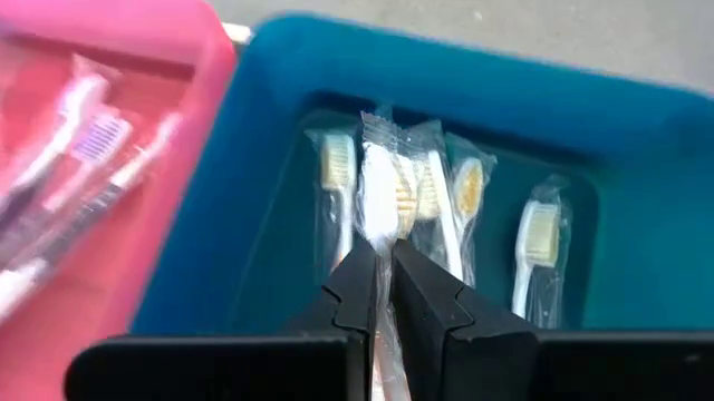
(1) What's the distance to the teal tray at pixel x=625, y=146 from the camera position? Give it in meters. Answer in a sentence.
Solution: The distance between the lens and the teal tray at pixel x=625, y=146 is 0.154 m.
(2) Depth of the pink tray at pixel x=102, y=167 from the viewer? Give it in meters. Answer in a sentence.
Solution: Along the camera's viewing axis, the pink tray at pixel x=102, y=167 is 0.195 m out.
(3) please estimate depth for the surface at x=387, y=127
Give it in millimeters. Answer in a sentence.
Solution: The surface at x=387, y=127 has a depth from the camera of 183 mm.
